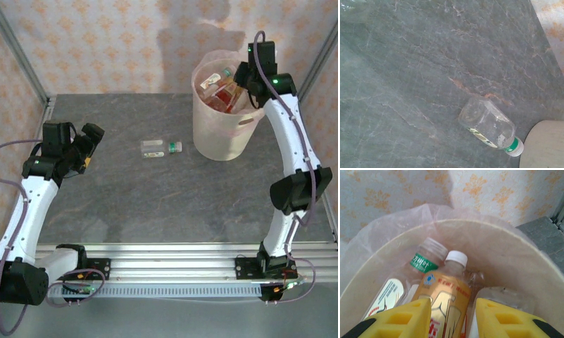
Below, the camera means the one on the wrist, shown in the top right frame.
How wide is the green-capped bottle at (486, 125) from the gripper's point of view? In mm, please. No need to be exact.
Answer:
Approx. 64 mm
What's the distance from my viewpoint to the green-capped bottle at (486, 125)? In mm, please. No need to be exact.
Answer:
Approx. 343 mm
